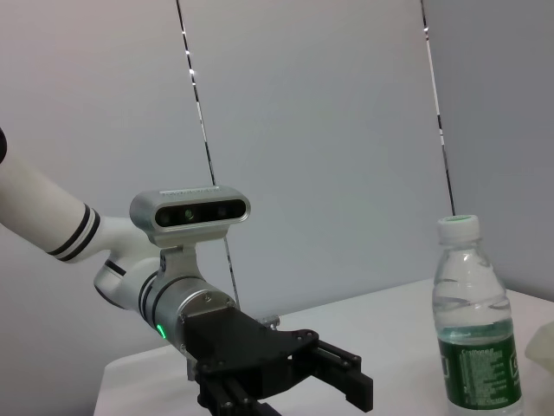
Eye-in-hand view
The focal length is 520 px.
The z-distance from the camera to pixel [147, 341] is 83.1 cm.
In camera coordinates, pixel [75, 338] has a depth of 80.6 cm.
Pixel [139, 339] lies at roughly 82.8 cm from the camera.
From the lens, pixel [19, 385] is about 79.2 cm away.
The camera sees pixel [358, 155] at a depth of 88.2 cm.
In this image, the depth of pixel [164, 44] is roughly 80.6 cm.
